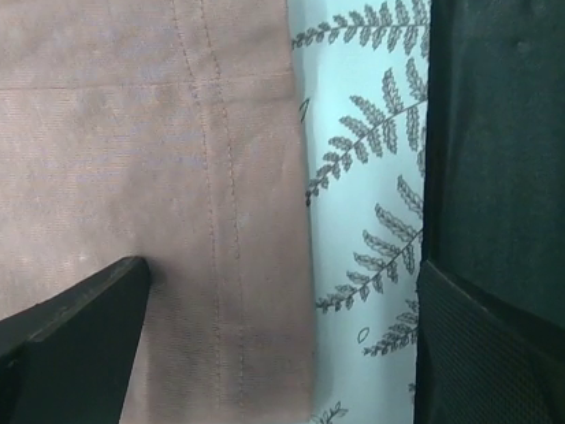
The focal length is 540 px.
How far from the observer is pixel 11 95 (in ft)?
0.469

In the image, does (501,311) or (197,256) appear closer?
(501,311)

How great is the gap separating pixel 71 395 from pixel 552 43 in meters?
0.135

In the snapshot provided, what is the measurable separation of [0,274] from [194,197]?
0.207ft

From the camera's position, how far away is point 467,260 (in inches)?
5.83

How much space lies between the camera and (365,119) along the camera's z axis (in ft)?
0.459

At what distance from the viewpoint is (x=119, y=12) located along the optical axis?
136 mm

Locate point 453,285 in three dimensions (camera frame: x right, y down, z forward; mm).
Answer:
(38, 16, 118)

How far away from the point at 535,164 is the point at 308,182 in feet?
0.197

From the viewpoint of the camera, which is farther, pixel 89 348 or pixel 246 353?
pixel 246 353

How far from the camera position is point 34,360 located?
8.4cm

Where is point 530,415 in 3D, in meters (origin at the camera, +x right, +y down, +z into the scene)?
(0.036, 0.030, 0.078)

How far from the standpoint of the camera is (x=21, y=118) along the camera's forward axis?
0.474 ft

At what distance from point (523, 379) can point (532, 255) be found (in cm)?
7.5

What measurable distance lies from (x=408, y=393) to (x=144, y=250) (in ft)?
0.288

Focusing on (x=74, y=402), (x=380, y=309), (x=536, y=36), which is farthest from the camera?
(x=380, y=309)

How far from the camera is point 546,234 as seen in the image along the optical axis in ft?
0.475

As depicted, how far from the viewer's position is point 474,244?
5.78 inches

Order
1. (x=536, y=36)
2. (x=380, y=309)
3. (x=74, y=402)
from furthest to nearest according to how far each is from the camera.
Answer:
1. (x=380, y=309)
2. (x=536, y=36)
3. (x=74, y=402)

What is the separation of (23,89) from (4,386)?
9.3 cm

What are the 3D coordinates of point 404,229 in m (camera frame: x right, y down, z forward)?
(0.033, 0.005, 0.147)

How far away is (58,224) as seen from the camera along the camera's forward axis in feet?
0.497
